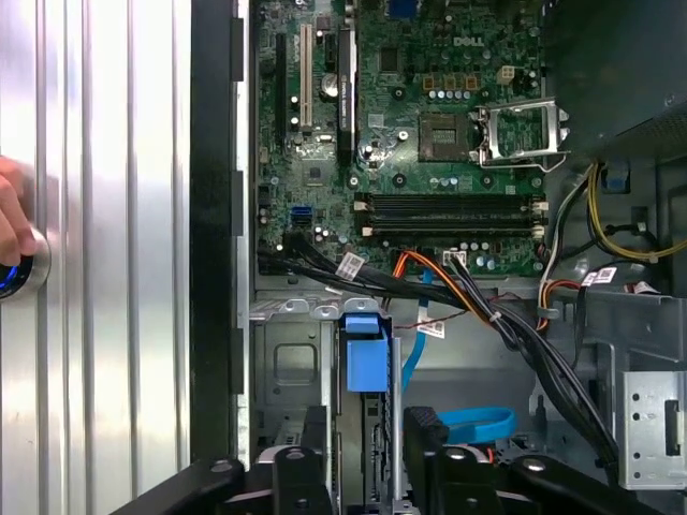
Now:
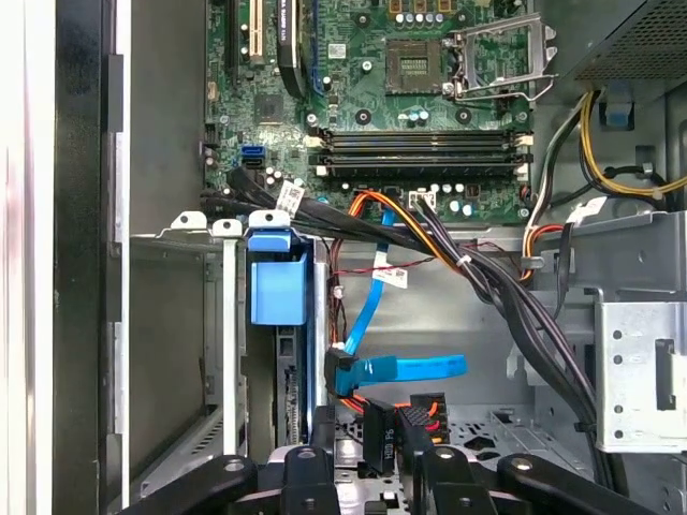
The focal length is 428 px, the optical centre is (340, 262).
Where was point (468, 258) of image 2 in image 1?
[499, 314]
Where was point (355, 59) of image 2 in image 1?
[392, 129]
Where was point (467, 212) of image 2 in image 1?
[491, 267]
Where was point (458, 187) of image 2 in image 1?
[484, 245]
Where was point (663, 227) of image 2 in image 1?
[669, 307]
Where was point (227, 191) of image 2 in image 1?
[279, 248]
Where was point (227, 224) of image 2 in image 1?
[325, 310]
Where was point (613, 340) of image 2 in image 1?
[632, 401]
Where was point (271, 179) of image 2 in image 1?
[319, 237]
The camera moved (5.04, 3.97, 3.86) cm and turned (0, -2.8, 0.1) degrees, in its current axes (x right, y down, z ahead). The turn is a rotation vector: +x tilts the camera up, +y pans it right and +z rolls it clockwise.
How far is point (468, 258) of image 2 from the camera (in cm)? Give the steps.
In image 1: (499, 314)
Lens distortion: small
Without the rotation = (499, 314) rotated by (0, 2.8, -0.1) degrees = (523, 315)
Parallax in y = 315 − 258 = 57 px
Pixels from centre = 315 − 262 = 53 px
Depth = (focal length × move down − pixels from centre × move ahead) ÷ parallax = (428 × 3.97 − 53 × 3.86) ÷ 57 = (1699.16 − 204.58) ÷ 57 = 1494.58 ÷ 57 = 26.2 cm
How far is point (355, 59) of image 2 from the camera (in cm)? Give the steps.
In image 1: (392, 129)
Lens distortion: small
Without the rotation = (392, 129) rotated by (0, 2.8, -0.1) degrees = (413, 128)
Parallax in y = 128 − 59 = 69 px
Pixels from centre = 128 − 262 = -134 px
Depth = (focal length × move down − pixels from centre × move ahead) ÷ parallax = (428 × 3.97 − (-134) × 3.86) ÷ 69 = (1699.16 − (-517.24)) ÷ 69 = 2216.4 ÷ 69 = 32.1 cm
